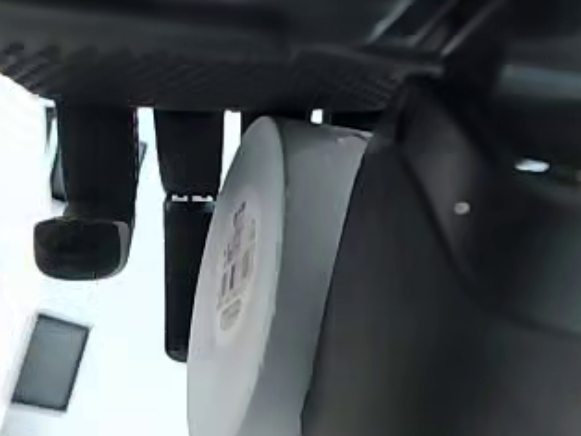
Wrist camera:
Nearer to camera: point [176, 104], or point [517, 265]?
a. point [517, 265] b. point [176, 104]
a
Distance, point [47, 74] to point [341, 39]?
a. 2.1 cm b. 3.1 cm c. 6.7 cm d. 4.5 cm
d
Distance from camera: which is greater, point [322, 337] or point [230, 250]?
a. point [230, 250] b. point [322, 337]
a
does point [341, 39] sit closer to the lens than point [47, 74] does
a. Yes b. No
a
